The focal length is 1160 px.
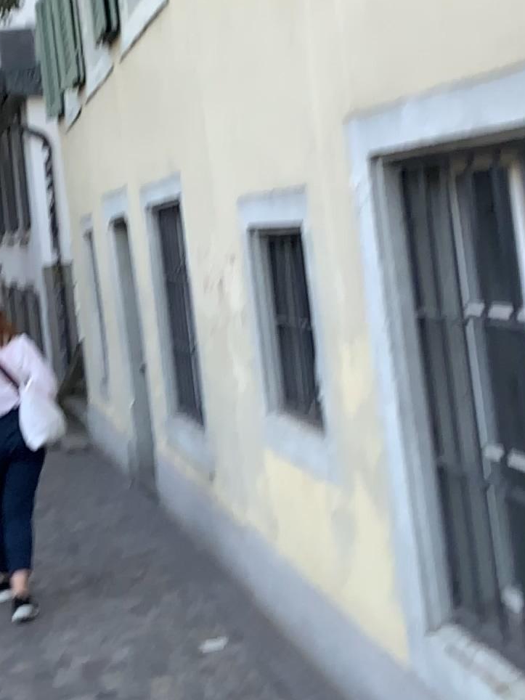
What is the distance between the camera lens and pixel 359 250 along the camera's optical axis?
3.47 meters

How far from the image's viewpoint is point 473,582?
324 centimetres

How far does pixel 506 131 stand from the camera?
2724 millimetres

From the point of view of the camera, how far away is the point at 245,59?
4431 mm

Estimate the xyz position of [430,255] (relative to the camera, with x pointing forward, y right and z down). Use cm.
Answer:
(331, 48, -27)

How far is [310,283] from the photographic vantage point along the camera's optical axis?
3.99 meters

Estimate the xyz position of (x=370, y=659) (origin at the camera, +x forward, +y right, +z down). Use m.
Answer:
(3.95, 0.35, 1.00)

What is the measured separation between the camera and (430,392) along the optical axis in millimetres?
3370

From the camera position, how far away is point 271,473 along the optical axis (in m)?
4.94

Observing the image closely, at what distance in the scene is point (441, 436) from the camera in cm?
335

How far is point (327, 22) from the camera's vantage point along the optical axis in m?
3.40
